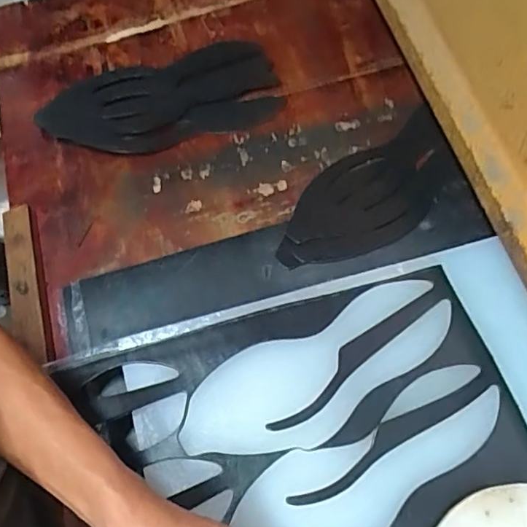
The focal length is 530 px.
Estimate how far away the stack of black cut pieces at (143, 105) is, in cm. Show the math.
Edges: (44, 133), (276, 75)
Real span ~ 29.8 cm
Span in the image = sqrt((276 - 44)**2 + (133 - 75)**2) = 239 px
Depth = focal length * real span / span in the image = 530 * 29.8 / 239 = 66.1 cm
